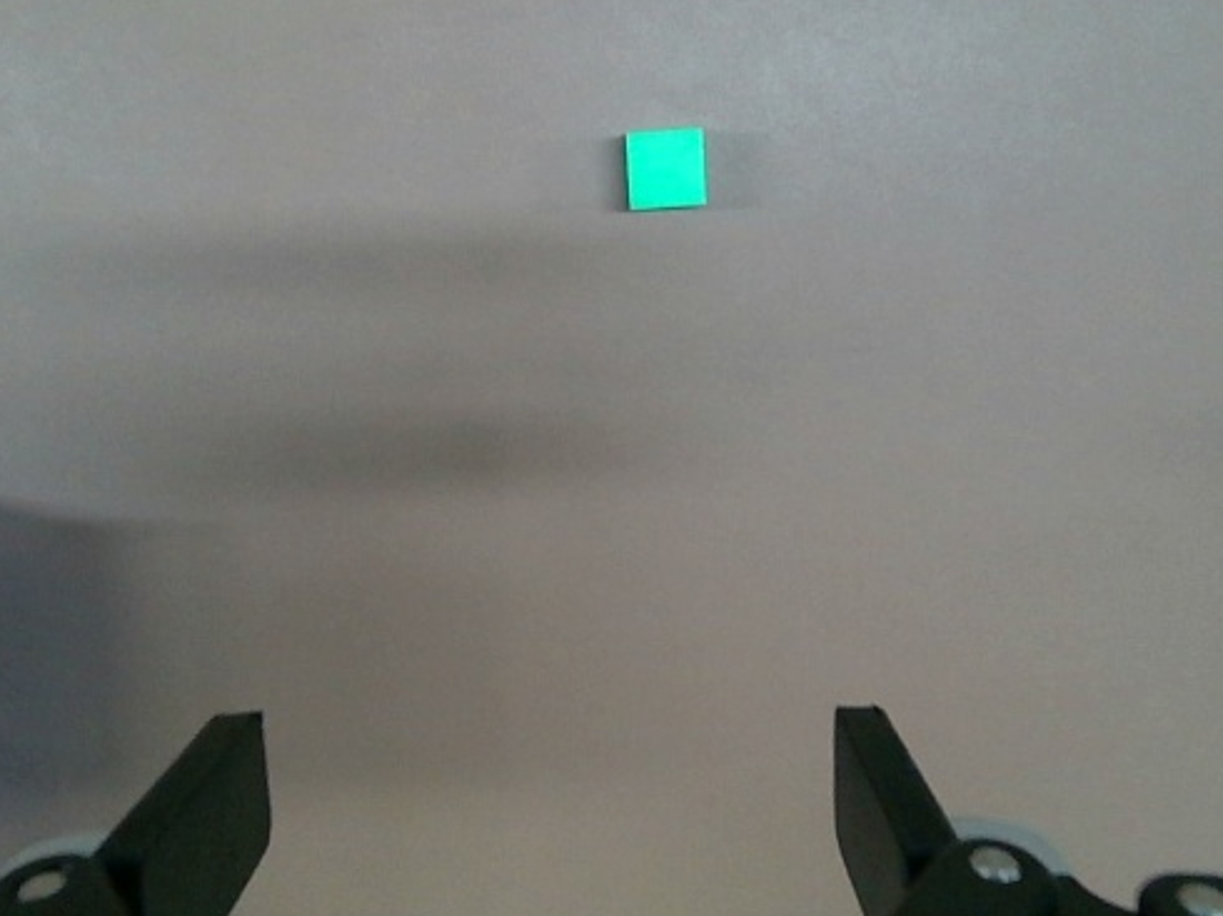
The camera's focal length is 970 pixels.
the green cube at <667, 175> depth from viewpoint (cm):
44.1
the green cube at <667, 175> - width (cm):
3.5
